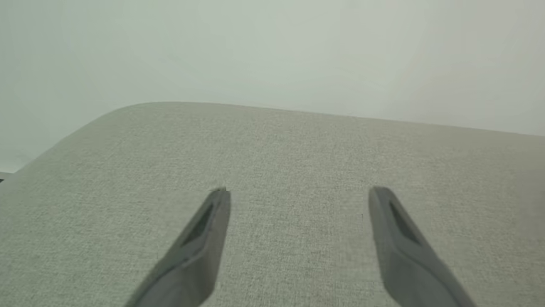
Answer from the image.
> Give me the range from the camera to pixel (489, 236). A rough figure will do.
Roughly 0.24 m
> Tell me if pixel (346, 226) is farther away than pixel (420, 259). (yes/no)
Yes
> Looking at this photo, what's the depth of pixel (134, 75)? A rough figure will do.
Roughly 0.68 m
